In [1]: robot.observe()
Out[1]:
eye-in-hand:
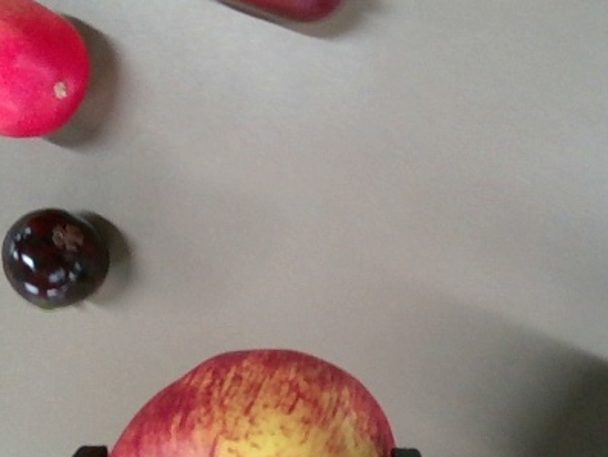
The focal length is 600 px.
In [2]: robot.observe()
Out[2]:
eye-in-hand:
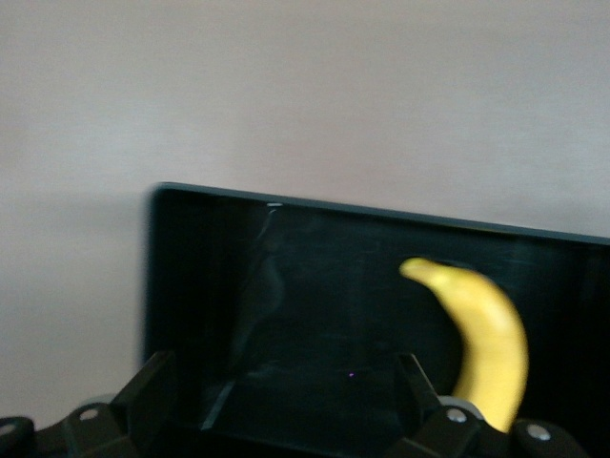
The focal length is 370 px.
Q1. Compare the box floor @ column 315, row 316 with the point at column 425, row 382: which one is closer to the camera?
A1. The point at column 425, row 382.

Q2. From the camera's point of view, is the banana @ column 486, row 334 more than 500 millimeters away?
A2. No.

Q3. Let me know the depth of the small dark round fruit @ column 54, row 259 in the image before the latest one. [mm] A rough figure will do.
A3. 333 millimeters.

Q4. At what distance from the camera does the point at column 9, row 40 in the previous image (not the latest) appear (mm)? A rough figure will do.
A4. 300 millimeters.

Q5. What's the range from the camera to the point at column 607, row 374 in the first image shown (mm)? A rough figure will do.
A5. 332 millimeters.

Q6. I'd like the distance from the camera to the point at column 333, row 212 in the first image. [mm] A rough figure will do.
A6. 347 millimeters.

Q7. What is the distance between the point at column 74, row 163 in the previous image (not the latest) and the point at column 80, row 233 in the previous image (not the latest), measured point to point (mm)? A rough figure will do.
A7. 57 millimeters.

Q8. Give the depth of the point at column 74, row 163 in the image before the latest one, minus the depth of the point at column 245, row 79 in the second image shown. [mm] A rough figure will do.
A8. 79 millimeters.

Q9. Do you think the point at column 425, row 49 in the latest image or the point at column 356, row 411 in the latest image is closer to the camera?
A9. The point at column 425, row 49 in the latest image.

